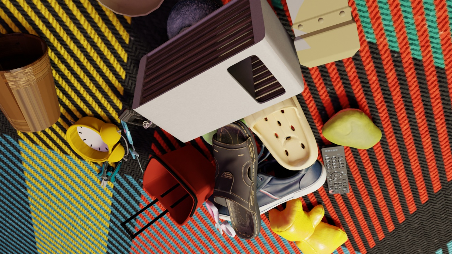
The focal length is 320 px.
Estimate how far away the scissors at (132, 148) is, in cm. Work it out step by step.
Edges: (121, 120), (141, 172)
True size across the view ≈ 12.9 cm
Size in pixels = sqrt((141 - 121)^2 + (172 - 120)^2) = 56 px
Depth = focal length * true size / size in pixels = 320 * 12.9 / 56 = 73.7 cm
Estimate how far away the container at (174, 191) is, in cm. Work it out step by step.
Edges: (201, 153), (129, 234)
True size across the view ≈ 23.3 cm
Size in pixels = sqrt((201 - 129)^2 + (234 - 153)^2) = 108 px
Depth = focal length * true size / size in pixels = 320 * 23.3 / 108 = 69.0 cm
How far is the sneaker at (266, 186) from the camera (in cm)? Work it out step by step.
Edges: (216, 207), (321, 162)
True size across the view ≈ 25.2 cm
Size in pixels = sqrt((321 - 216)^2 + (207 - 162)^2) = 114 px
Depth = focal length * true size / size in pixels = 320 * 25.2 / 114 = 70.7 cm
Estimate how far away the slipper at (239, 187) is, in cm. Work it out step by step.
Edges: (237, 120), (242, 238)
True size across the view ≈ 23.4 cm
Size in pixels = sqrt((242 - 237)^2 + (238 - 120)^2) = 118 px
Depth = focal length * true size / size in pixels = 320 * 23.4 / 118 = 63.5 cm
